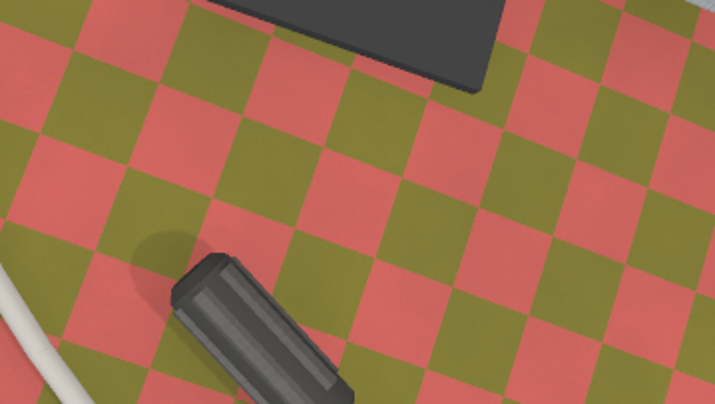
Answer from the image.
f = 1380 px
the surface at [24, 142] ↔ the screwdriver @ [279, 367] distance (cm):
9
direct distance the surface at [612, 90]–the surface at [174, 281] (cm):
15
the screwdriver @ [279, 367] depth (cm):
37
the surface at [72, 18] / the surface at [58, 92] distance (cm):
2
the surface at [612, 90] range from camera (cm):
43
camera-to-surface at [72, 18] distance (cm):
39
sensor-to-surface at [174, 281] distance (cm):
39
